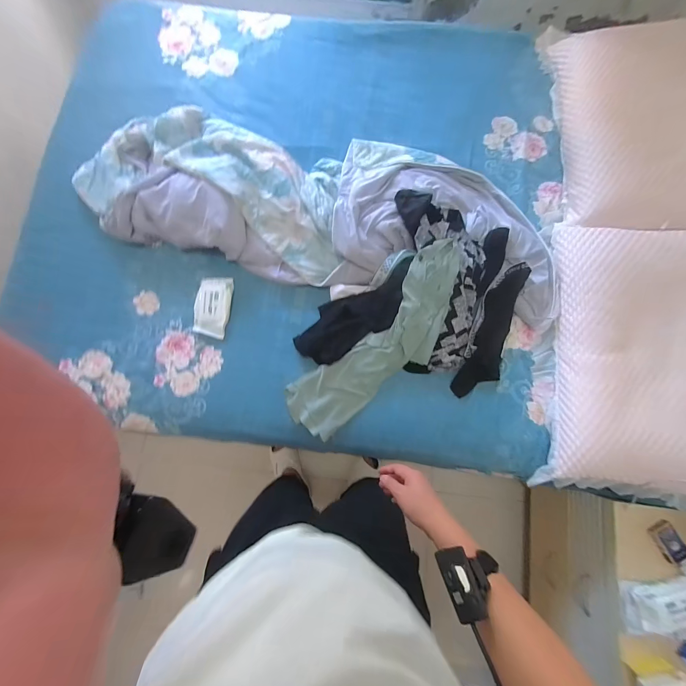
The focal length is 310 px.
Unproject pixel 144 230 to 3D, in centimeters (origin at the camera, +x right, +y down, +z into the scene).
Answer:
(-54.2, -30.6, 85.7)

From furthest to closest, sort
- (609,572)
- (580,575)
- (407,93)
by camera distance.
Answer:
(407,93)
(580,575)
(609,572)

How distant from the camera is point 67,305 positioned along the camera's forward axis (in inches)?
35.15

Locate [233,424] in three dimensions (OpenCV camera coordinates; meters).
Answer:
(-0.290, 0.216, 0.835)

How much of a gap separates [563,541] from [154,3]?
7.202 ft

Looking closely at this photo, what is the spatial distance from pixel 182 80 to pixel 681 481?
1.822 meters

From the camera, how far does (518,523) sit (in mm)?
1257

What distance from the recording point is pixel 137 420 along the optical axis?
87.0 cm

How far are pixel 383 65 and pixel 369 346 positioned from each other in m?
0.962

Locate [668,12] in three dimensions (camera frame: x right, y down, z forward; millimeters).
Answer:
(1297, -1314, 1253)

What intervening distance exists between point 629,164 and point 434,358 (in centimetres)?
75.0

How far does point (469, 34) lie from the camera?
108.5 cm

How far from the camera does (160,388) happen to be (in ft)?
2.779

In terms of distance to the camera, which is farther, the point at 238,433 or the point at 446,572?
the point at 238,433

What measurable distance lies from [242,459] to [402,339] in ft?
2.116

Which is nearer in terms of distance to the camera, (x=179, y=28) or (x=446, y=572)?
(x=446, y=572)

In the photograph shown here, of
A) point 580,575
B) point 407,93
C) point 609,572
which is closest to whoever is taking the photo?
point 609,572

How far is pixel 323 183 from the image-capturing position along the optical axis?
0.919m

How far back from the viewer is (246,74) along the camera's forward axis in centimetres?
105.1

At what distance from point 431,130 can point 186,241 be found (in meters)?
0.850

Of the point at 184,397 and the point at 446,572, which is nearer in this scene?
the point at 446,572

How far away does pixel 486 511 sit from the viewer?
1341 mm

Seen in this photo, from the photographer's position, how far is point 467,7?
132.6cm
